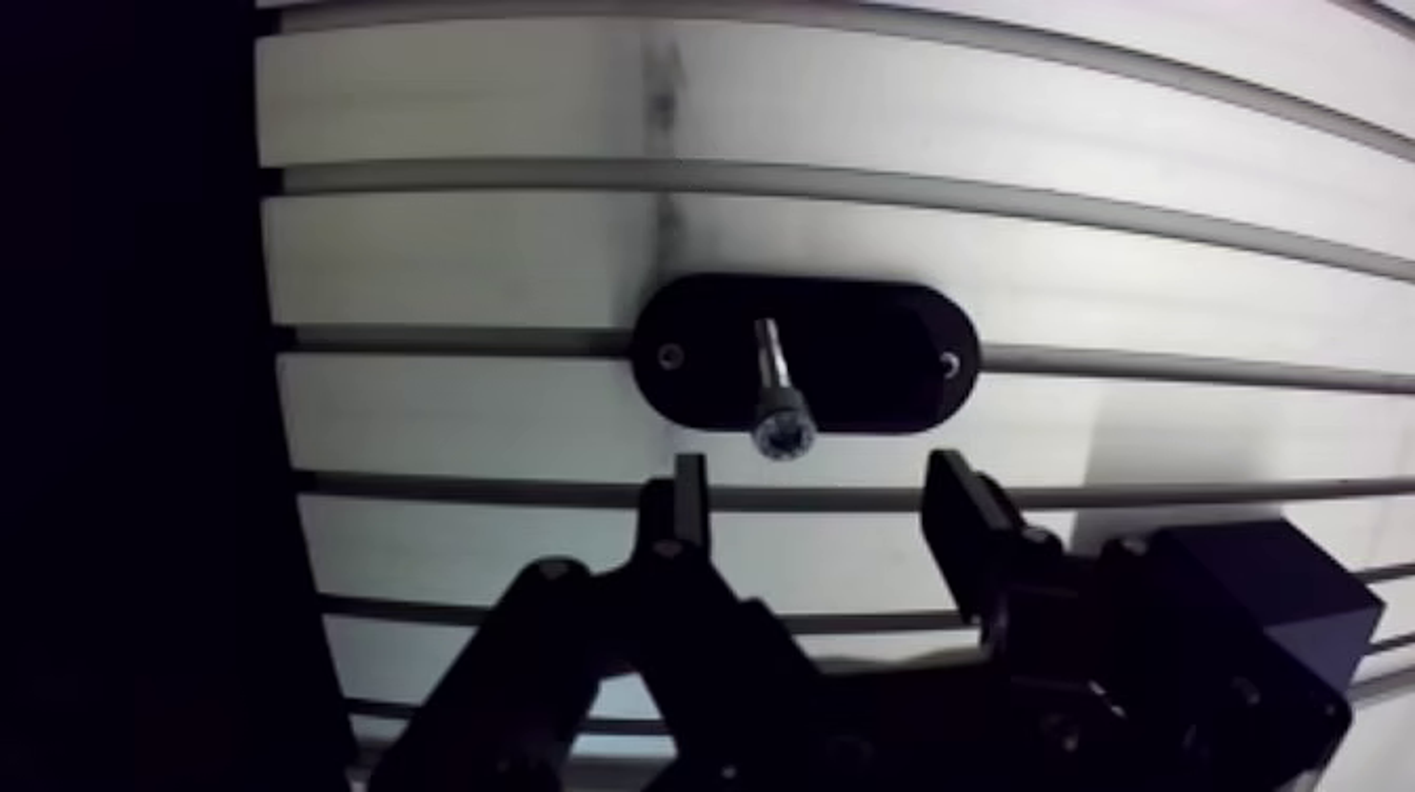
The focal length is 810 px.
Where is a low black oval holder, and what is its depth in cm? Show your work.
Pixel: (877, 340)
Edge pixels: (630, 350), (980, 358)
Span in pixels = sqrt((980 - 630)^2 + (358 - 350)^2) = 350 px
True span: about 10.4 cm
Distance from the camera = focal length * true span / span in pixels = 810 * 10.4 / 350 = 24.1 cm
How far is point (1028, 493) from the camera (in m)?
0.266
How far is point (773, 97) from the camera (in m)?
0.213
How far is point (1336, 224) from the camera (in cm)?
22.4
